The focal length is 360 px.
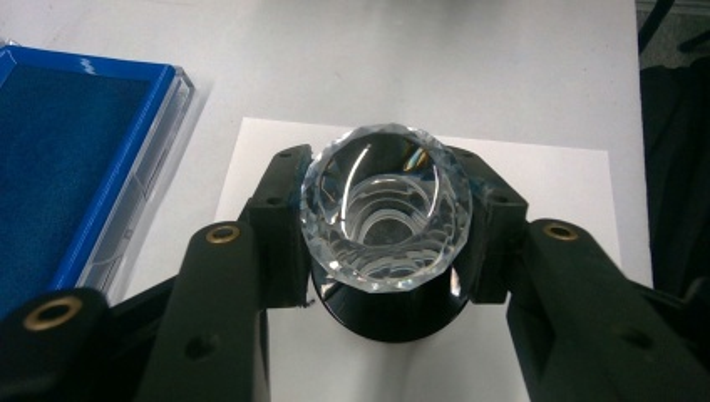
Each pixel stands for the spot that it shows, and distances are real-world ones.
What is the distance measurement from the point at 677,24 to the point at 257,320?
1.542m

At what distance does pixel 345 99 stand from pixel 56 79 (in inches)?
4.92

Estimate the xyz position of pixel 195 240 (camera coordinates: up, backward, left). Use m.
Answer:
(-0.008, -0.077, 0.034)

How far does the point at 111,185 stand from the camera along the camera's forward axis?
133mm

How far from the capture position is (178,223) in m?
0.142

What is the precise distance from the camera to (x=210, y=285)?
0.064 metres

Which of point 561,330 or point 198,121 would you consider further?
point 198,121

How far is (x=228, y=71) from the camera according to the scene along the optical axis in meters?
0.168

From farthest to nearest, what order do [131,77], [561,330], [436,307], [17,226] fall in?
[131,77] → [17,226] → [436,307] → [561,330]

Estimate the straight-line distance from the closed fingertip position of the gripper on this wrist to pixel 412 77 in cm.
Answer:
7.4

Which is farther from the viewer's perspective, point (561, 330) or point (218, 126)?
point (218, 126)

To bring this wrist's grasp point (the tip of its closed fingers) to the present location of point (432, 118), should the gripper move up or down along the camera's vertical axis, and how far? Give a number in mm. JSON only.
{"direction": "up", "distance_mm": 30}

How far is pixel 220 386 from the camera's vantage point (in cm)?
4.7

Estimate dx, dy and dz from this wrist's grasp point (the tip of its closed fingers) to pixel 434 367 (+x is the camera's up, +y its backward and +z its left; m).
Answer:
(-0.058, -0.008, -0.021)

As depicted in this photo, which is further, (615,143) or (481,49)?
(481,49)

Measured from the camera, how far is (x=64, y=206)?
0.432ft

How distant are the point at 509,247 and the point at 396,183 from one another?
1.31 inches

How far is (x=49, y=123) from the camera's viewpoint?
0.480 feet

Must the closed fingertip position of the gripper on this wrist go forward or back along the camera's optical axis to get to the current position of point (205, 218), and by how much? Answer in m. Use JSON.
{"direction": "forward", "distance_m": 0.034}

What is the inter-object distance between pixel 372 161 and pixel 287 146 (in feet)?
0.200

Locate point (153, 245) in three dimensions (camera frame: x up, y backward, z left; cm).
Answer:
(-1.7, -13.9, 7.8)

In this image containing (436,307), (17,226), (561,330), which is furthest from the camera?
(17,226)

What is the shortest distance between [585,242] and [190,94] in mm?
160

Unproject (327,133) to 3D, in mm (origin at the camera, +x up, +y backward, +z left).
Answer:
(28, -151, 12)

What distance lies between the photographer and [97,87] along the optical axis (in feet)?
0.498

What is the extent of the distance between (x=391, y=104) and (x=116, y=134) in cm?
11.1

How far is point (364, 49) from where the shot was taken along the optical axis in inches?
6.55
